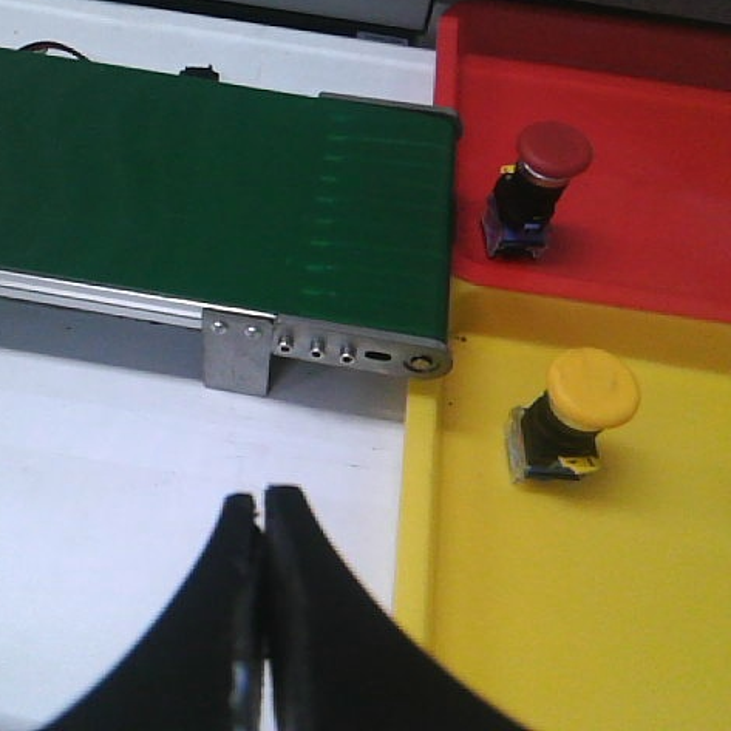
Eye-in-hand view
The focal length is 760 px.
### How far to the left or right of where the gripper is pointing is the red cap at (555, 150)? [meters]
0.147 meters right, roughly.

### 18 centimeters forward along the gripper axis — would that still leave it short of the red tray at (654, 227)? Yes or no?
Yes.

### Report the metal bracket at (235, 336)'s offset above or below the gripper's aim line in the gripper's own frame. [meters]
It's 0.050 meters down in the gripper's frame.

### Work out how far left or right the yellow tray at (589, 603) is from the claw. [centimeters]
Approximately 14.5 centimeters right.

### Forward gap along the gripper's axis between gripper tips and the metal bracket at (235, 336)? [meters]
The metal bracket at (235, 336): 0.234 meters.

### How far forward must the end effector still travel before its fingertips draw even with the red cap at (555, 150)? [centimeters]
30.3 centimeters.

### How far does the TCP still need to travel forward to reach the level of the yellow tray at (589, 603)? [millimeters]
Looks like 184 millimeters.

